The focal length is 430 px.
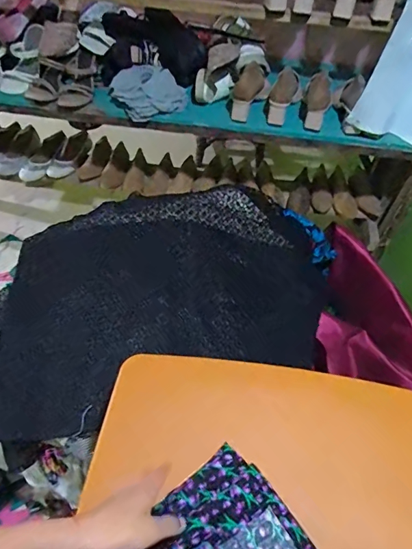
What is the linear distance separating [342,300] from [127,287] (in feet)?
2.399

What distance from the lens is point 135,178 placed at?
1.653 metres

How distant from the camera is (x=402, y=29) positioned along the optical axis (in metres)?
1.032

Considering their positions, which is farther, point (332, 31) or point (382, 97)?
point (332, 31)

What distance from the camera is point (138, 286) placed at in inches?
32.09

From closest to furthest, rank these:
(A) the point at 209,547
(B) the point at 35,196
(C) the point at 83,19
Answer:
(A) the point at 209,547 → (C) the point at 83,19 → (B) the point at 35,196

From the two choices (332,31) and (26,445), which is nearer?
(26,445)

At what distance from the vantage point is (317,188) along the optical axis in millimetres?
1614

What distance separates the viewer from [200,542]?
1.441 ft

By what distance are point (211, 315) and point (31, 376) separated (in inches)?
13.86

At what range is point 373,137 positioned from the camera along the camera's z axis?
3.911 ft

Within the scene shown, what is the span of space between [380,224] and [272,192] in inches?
15.99

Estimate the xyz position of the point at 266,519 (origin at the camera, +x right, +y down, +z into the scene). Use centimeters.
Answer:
(6.5, 26.3, 46.3)

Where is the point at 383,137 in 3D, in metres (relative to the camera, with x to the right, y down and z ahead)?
(0.491, -0.377, 1.194)

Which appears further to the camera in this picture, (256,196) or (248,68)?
(248,68)

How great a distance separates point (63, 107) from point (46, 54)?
153 mm

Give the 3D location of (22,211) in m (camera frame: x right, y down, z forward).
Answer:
(-0.776, -0.267, 1.826)

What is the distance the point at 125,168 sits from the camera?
1.678 metres

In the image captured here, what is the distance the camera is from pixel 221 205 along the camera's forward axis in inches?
36.84

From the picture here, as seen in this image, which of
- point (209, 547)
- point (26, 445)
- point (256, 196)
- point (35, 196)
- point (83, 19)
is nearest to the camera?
point (209, 547)

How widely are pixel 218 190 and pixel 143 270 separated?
26.4 centimetres

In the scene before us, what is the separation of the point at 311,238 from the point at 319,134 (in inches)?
11.72

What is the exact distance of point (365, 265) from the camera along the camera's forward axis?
3.986 ft
